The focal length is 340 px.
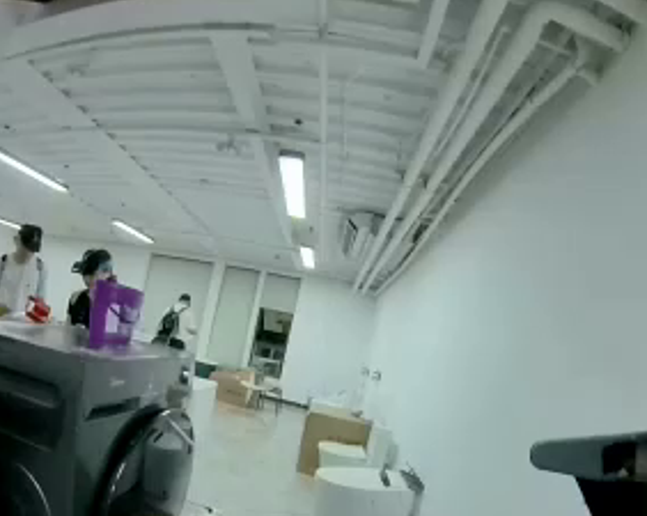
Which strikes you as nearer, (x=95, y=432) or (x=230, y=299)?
(x=95, y=432)

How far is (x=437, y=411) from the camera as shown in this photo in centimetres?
203.2

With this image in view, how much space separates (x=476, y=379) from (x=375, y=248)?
7.838ft

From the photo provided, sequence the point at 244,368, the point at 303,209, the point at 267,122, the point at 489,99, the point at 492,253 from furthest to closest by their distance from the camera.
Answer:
the point at 244,368 → the point at 303,209 → the point at 267,122 → the point at 492,253 → the point at 489,99

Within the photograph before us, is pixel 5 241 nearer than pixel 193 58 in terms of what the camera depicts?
No

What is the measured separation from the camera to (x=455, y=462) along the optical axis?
1547mm

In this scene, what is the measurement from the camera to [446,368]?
2.14 metres

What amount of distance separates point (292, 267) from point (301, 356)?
1249 millimetres

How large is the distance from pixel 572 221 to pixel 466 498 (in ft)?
4.21

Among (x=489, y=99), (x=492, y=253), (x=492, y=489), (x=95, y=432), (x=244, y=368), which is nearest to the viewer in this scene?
(x=95, y=432)

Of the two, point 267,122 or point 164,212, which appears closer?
point 267,122

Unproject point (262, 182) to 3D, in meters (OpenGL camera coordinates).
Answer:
(-0.633, 0.821, -3.818)

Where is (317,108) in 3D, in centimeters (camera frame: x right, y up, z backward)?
(-3.0, 107.1, -256.5)

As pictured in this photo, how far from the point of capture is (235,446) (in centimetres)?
318.1

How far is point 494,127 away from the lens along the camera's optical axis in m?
2.05

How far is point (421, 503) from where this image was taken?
169.5cm

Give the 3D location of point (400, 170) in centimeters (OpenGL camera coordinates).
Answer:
(63.4, 73.7, -301.5)

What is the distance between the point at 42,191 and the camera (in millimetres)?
4083

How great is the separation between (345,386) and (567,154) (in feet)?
12.51

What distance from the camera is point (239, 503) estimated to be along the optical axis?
1.95m

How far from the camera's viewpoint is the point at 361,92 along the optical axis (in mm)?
2326

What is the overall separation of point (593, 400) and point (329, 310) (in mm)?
3955

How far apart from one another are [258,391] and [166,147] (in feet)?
10.36
